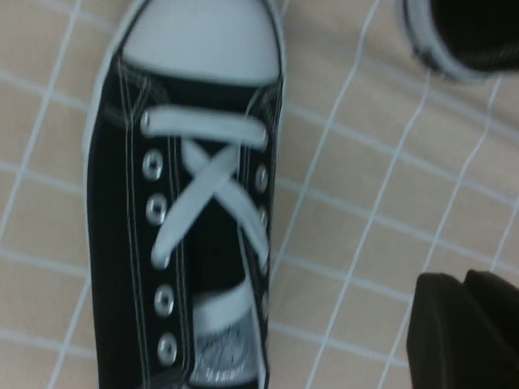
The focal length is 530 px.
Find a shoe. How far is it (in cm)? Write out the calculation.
Position in the image: (182, 132)
Edges: (85, 172), (273, 182)
Size in the image = sqrt((273 - 85)**2 + (182 - 172)**2) = 188 px
True size ~ 8.6 cm
Distance from the camera = focal length * true size / size in the image = 530 * 8.6 / 188 = 24.2 cm
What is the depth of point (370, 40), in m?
0.304
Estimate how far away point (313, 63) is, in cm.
29.7
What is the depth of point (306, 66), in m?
0.296
